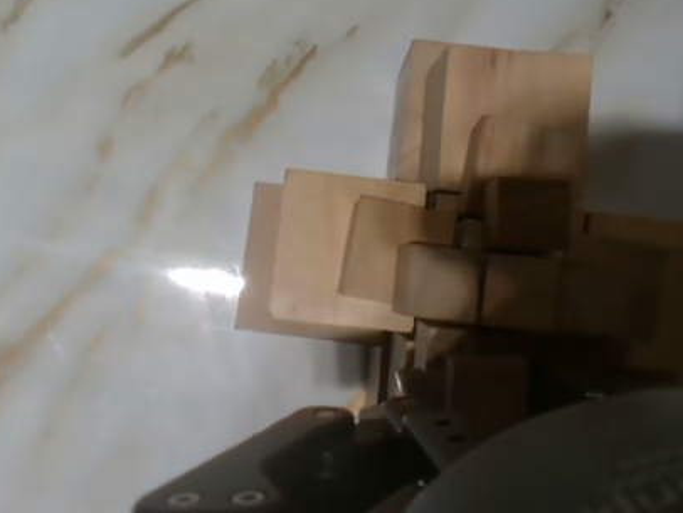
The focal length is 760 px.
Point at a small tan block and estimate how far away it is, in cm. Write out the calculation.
Pixel: (436, 291)
Opposite edges: (434, 317), (440, 247)
Size in the image = √((440 − 434)² + (317 − 247)²) = 70 px
Physical size ≈ 1.9 cm
Distance = focal length × physical size ÷ size in the image = 760 × 1.9 ÷ 70 = 20.6 cm
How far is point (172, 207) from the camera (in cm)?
35.6
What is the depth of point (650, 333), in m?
0.216
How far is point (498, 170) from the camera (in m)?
0.227
